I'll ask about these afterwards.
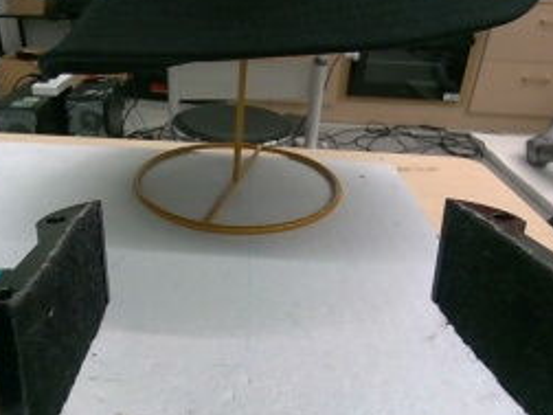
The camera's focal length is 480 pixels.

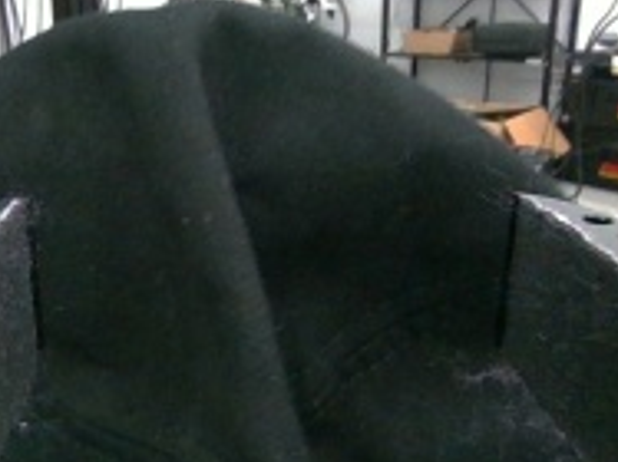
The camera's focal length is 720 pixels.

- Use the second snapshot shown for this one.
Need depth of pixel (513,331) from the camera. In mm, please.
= 112
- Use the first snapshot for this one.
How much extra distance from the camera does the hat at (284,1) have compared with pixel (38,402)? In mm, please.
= 138
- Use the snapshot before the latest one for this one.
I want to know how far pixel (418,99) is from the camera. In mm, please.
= 2596
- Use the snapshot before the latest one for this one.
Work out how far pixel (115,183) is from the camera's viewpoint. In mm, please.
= 353
